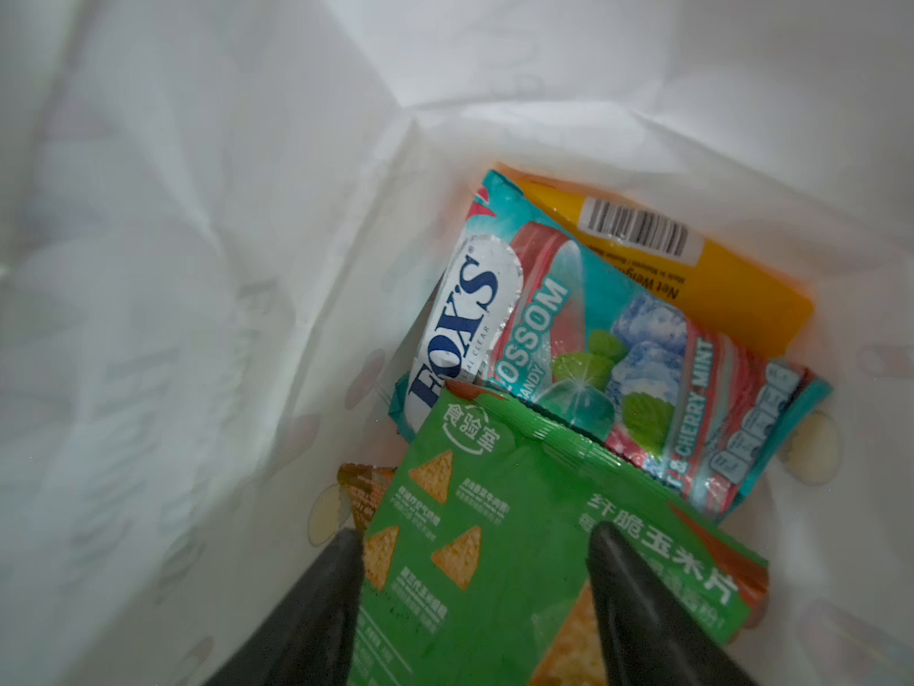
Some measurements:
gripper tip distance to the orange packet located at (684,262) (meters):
0.12
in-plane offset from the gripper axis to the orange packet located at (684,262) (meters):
0.08 to the right, 0.04 up
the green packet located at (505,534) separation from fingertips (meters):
0.05
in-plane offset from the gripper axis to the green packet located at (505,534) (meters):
0.01 to the right, 0.04 down
